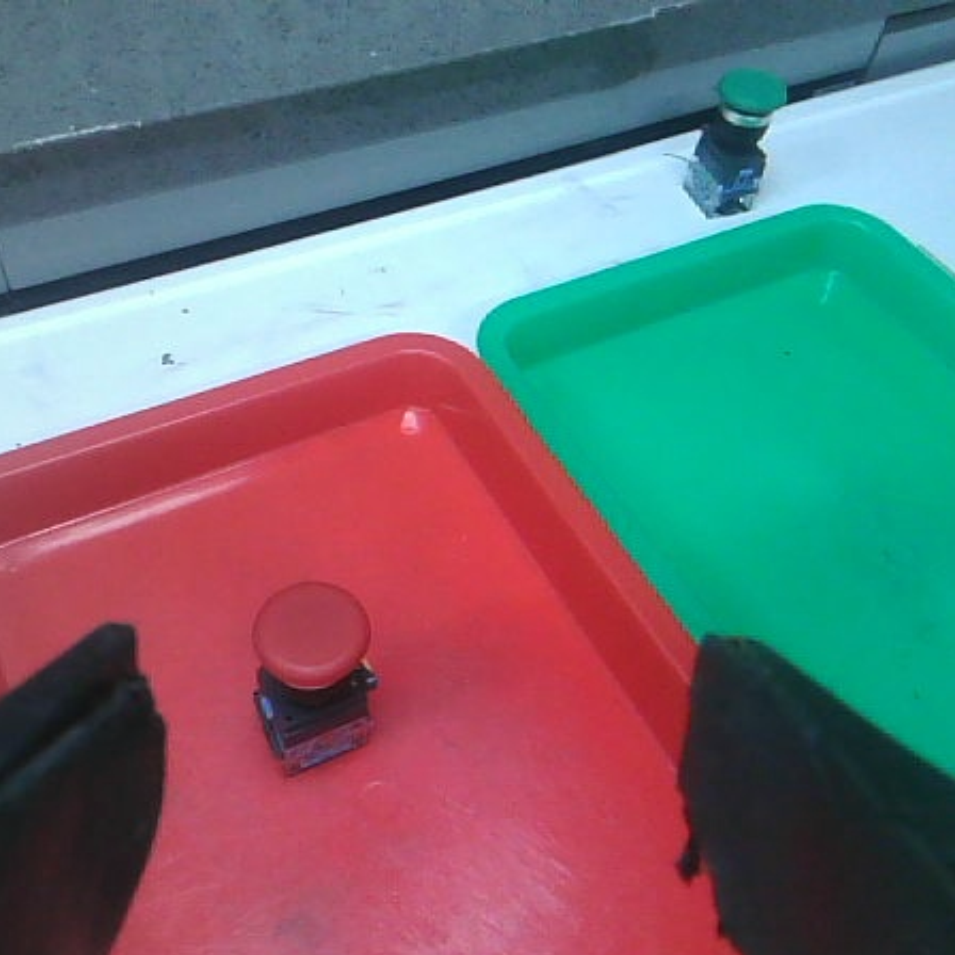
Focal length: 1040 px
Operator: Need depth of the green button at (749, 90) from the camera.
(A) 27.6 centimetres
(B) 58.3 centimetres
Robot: B
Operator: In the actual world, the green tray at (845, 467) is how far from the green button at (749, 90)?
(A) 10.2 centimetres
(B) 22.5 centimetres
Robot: B
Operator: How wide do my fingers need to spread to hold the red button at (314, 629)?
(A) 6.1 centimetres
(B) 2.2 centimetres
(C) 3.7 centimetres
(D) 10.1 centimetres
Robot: C
